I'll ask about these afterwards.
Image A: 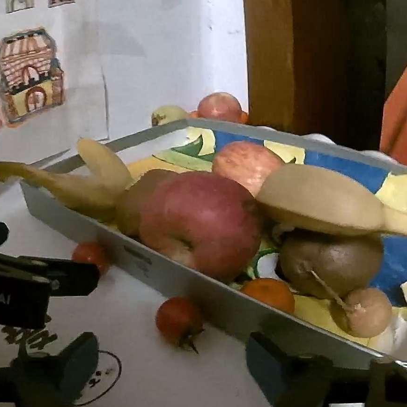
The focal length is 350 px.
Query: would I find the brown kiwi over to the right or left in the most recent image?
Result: Right.
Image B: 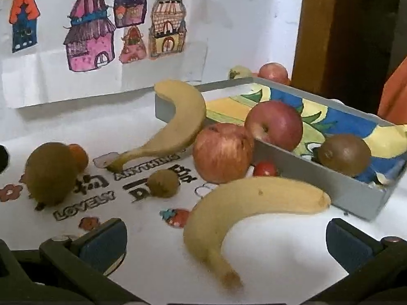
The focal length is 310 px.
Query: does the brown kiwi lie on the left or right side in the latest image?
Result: Left.
